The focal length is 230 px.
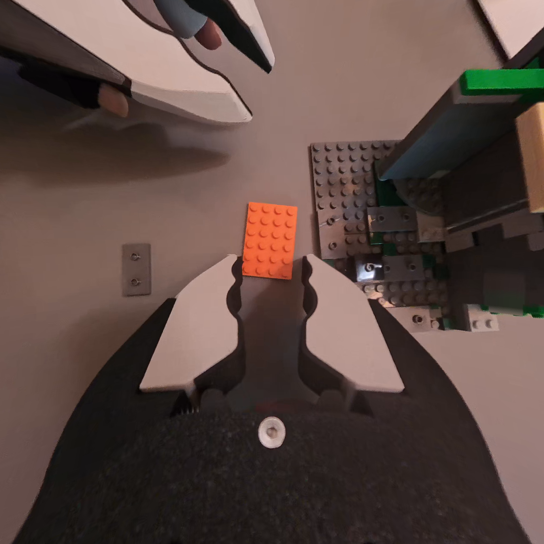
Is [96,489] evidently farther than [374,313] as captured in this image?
No

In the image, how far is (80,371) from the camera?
0.139 m

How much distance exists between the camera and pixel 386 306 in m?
0.145

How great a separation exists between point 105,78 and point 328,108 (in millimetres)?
133

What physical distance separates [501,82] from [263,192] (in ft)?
0.376

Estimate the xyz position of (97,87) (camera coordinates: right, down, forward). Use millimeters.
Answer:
(-75, -80, 99)

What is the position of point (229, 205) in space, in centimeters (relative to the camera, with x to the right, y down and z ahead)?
(-2.8, -4.4, 15.2)

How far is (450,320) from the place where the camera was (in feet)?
0.465

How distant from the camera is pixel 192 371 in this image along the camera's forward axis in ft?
0.216

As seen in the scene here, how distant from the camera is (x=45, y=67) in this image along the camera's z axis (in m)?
0.083

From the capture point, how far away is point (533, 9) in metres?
0.167

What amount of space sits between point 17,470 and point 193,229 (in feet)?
0.567

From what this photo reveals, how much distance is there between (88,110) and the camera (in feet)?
0.510

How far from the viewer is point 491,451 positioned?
0.460 feet

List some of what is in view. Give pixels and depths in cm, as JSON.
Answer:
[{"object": "grey baseplate", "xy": [338, 176], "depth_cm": 15.3}, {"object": "orange studded plate", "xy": [269, 235], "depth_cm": 14.8}]

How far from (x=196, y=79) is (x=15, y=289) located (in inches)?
6.46

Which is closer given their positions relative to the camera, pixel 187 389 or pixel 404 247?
pixel 187 389

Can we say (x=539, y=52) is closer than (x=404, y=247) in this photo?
Yes
